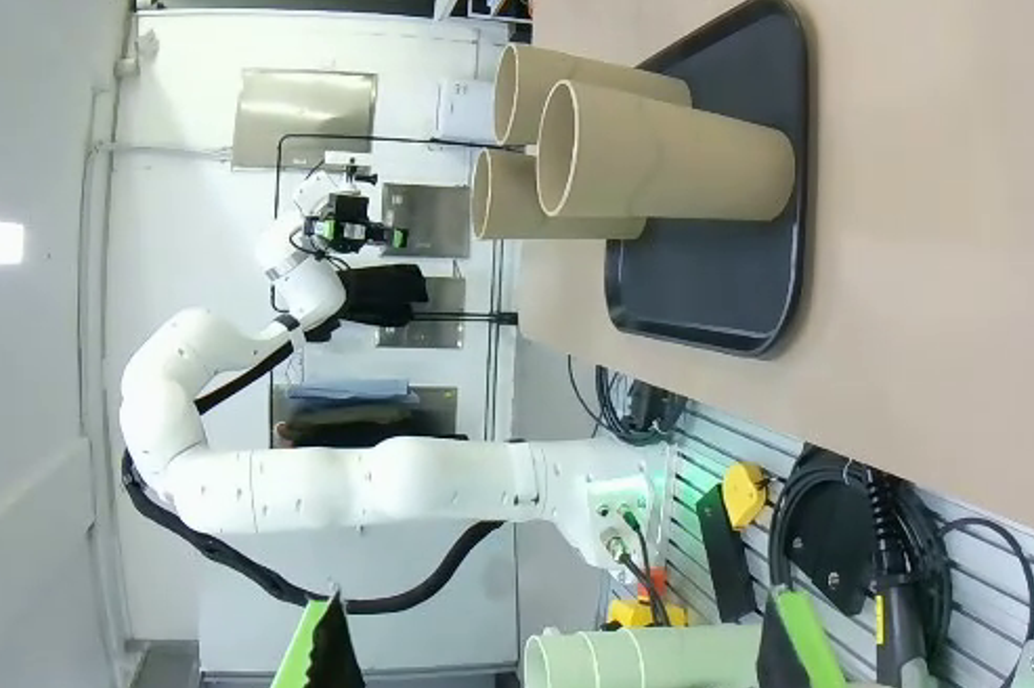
the move from the tan tumbler seen at (617, 156) to the tray seen at (716, 286) in camera left/right, up/down, forward/back? Answer in cm. Roughly is fine. Use signs: + is right and up and forward. Answer in JSON.
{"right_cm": 9, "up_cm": -5, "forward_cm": 15}

is a 9 centimetres opening between the fingers wide enough for the tan tumbler? Answer in JSON.
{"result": true}

